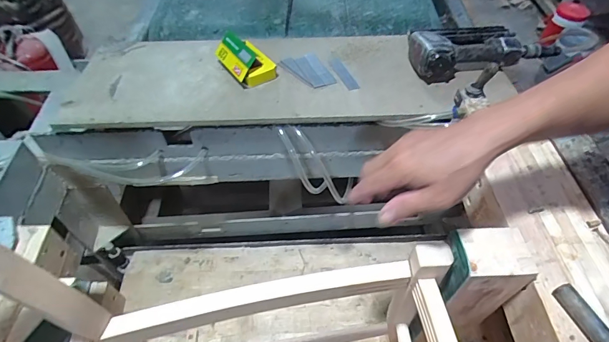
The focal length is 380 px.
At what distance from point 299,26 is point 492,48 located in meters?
0.514

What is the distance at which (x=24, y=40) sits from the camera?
1176mm

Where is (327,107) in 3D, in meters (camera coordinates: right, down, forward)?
(0.040, -0.112, 0.664)

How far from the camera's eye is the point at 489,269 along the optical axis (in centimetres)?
43.2

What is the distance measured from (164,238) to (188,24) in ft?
1.866

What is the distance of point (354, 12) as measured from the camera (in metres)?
1.065

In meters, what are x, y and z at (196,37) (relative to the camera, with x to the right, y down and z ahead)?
(-0.293, -0.362, 1.021)

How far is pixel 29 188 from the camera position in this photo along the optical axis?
26.28 inches

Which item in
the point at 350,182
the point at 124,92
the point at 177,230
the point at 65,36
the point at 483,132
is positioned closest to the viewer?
the point at 483,132

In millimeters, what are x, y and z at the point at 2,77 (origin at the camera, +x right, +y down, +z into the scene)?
(-650, -201, 812)

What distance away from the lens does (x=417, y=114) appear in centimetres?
64.7

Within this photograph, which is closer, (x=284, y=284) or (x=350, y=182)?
(x=284, y=284)

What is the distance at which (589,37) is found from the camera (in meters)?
1.831

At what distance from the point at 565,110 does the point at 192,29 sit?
2.989 feet

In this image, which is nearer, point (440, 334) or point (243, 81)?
point (440, 334)

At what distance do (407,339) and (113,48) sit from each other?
790 millimetres

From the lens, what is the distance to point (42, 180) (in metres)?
0.699

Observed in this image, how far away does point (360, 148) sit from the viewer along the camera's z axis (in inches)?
28.64

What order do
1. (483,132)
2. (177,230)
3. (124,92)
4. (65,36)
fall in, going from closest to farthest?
(483,132) < (124,92) < (177,230) < (65,36)

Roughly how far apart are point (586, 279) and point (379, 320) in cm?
47.8

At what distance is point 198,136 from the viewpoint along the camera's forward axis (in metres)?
0.686

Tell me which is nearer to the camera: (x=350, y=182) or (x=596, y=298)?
(x=596, y=298)

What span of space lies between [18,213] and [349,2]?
3.105 feet
